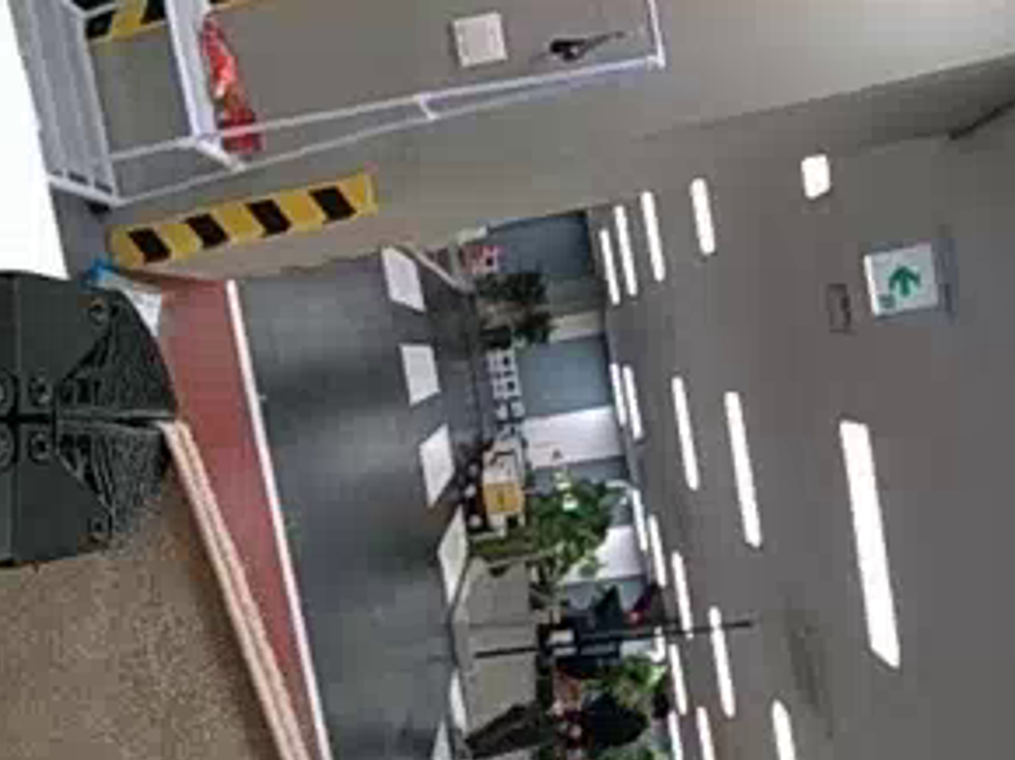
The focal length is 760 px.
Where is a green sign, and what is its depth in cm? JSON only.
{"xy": [904, 278], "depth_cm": 274.0}
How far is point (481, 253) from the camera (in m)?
11.962
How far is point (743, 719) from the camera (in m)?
7.833
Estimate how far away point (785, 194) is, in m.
4.226
